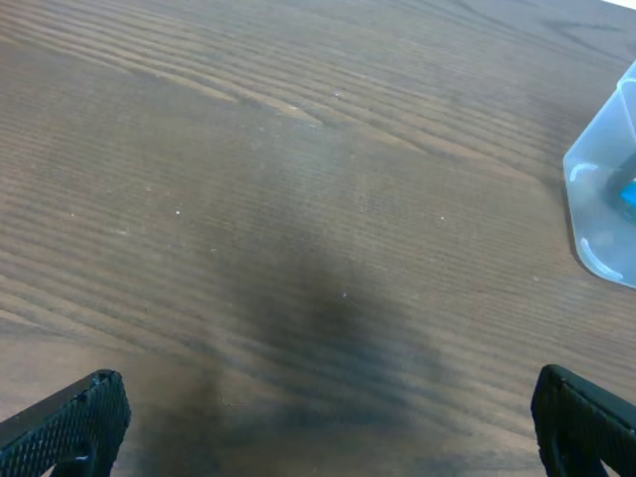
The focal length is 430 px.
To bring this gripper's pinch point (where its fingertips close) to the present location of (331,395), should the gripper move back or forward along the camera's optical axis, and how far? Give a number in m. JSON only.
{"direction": "forward", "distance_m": 0.104}

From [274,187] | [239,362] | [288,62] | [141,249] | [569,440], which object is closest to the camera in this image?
[569,440]

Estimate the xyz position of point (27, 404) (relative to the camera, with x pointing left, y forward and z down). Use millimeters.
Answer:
(120, 176, 69)

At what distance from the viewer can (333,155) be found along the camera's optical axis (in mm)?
286

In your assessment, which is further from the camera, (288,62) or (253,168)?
(288,62)

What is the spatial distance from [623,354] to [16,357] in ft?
1.004

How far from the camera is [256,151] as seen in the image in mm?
277

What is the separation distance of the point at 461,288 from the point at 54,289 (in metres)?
0.211

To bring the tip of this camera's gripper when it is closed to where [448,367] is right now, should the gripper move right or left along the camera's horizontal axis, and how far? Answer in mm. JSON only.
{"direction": "right", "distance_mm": 66}

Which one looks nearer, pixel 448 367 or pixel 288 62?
pixel 448 367

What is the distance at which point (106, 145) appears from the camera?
259 millimetres

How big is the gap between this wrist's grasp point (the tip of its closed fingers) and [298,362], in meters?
0.113

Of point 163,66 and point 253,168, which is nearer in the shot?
point 253,168

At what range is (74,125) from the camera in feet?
0.868

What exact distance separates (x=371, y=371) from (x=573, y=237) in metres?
0.173

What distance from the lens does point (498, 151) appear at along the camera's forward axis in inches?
12.50

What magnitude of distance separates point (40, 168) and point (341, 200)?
17.4 centimetres

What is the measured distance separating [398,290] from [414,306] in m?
0.012

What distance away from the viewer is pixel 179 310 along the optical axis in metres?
0.209

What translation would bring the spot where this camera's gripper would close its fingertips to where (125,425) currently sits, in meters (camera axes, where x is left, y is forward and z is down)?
(0.044, 0.004, 0.010)

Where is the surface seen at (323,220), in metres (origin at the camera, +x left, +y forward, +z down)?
(-0.004, 0.255, -0.011)

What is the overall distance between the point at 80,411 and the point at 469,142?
30.3 cm

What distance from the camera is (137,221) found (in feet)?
0.764

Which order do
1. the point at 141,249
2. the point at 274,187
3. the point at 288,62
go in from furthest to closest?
the point at 288,62
the point at 274,187
the point at 141,249

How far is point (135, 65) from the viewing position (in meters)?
0.305

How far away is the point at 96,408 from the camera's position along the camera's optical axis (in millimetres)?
86

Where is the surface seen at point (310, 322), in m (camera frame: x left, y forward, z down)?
(0.004, 0.217, 0.042)
